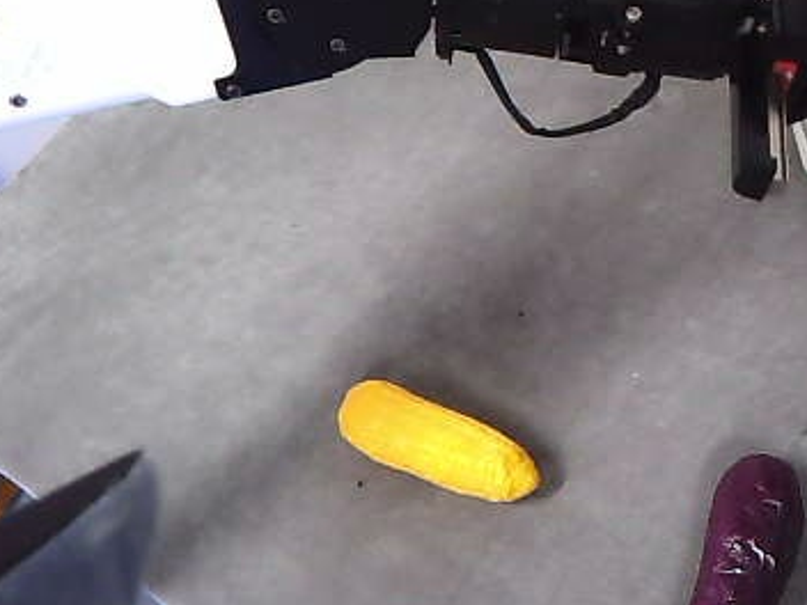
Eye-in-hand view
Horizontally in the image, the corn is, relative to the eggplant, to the left.
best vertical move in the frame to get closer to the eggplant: down
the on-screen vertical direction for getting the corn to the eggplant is down
